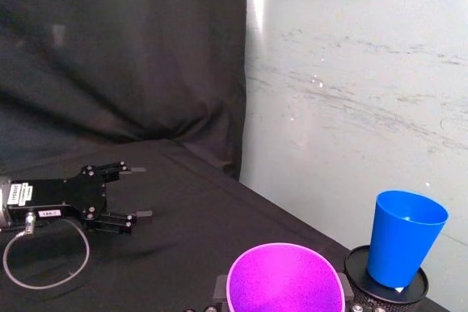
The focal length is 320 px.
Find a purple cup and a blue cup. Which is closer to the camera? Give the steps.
Purple cup: at (284, 290), depth ≈ 16.8 cm
Blue cup: at (415, 234), depth ≈ 27.1 cm
Depths: 16.8 < 27.1
Closer: purple cup
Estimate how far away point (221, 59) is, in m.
0.796
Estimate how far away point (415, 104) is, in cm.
63.0
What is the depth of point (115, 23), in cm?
67.7
